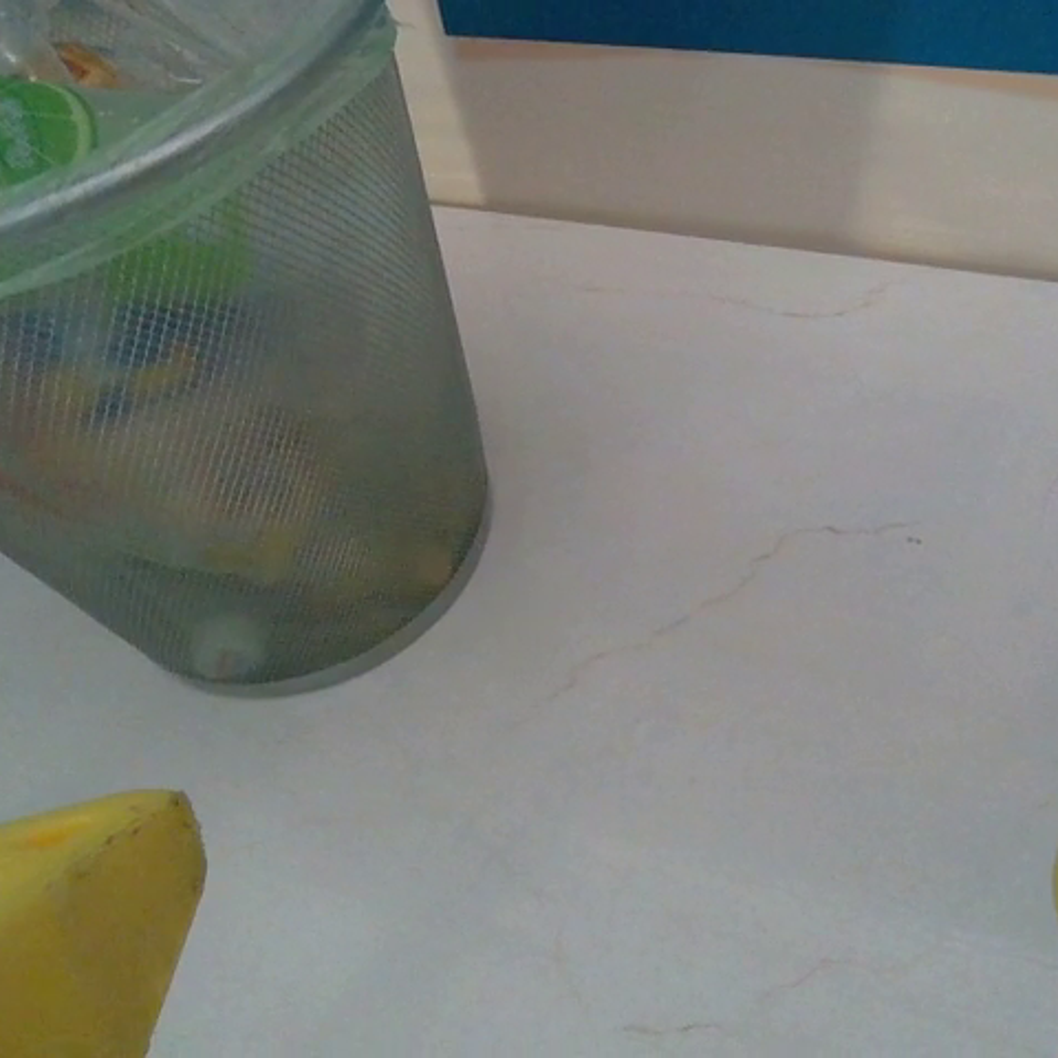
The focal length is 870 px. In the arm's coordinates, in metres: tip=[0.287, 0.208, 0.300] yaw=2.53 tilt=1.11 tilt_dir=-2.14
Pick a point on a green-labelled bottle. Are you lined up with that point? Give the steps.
Green-labelled bottle: at (3, 122)
Spot straight below the gripper: below the image
Gap right in the image ≈ -0.165 m
Gap up in the image ≈ 0.188 m
Image right, in the arm's axes = (cos(yaw), sin(yaw)) = (cos(2.53), sin(2.53)) = (-0.819, 0.574)
Image up, in the arm's axes = (-sin(yaw), cos(yaw)) = (-0.574, -0.819)
Move = gap right * image right + gap up * image up = -0.165 * (-0.819, 0.574) + 0.188 * (-0.574, -0.819) = (0.027, -0.249) m
Target = tip + move = (0.287, 0.208) + (0.027, -0.249) = (0.314, -0.041) m
Length of the move = sqrt(0.027^2 + (-0.249)^2) = 0.250 m
Lined up (within 0.02 m)? 0.250 >= 0.02, so no
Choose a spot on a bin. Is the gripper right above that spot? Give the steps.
Bin: at (223, 419)
Spot straight below the gripper: below the image
Gap right in the image ≈ -0.140 m
Gap up in the image ≈ 0.165 m
Image right, in the arm's axes = (cos(yaw), sin(yaw)) = (cos(2.53), sin(2.53)) = (-0.819, 0.574)
Image up, in the arm's axes = (-sin(yaw), cos(yaw)) = (-0.574, -0.819)
Move = gap right * image right + gap up * image up = -0.140 * (-0.819, 0.574) + 0.165 * (-0.574, -0.819) = (0.020, -0.215) m
Target = tip + move = (0.287, 0.208) + (0.020, -0.215) = (0.307, -0.007) m
Length of the move = sqrt(0.020^2 + (-0.215)^2) = 0.216 m
Lined up (within 0.02 m)? 0.216 >= 0.02, so no
